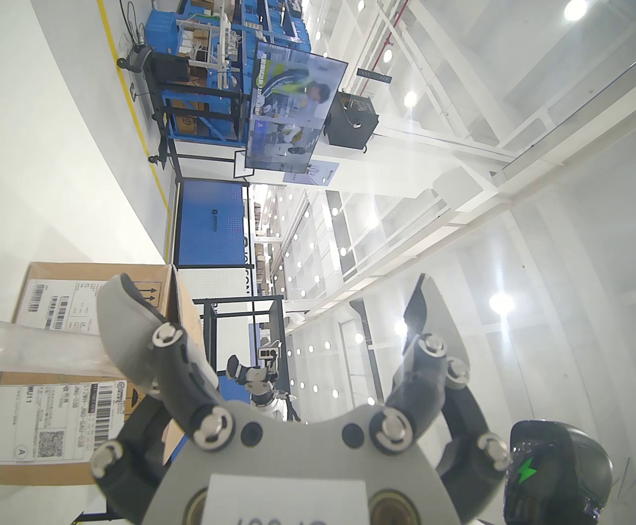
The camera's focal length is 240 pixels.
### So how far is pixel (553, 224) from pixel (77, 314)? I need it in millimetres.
~6157mm

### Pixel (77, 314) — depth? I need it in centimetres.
Somewhere near 24cm.

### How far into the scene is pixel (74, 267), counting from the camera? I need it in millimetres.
About 264mm.

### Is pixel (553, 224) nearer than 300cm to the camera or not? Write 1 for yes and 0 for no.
0

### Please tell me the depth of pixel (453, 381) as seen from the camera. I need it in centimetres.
Estimated at 8cm.

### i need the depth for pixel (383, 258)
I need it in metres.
Somewhere near 5.56m.

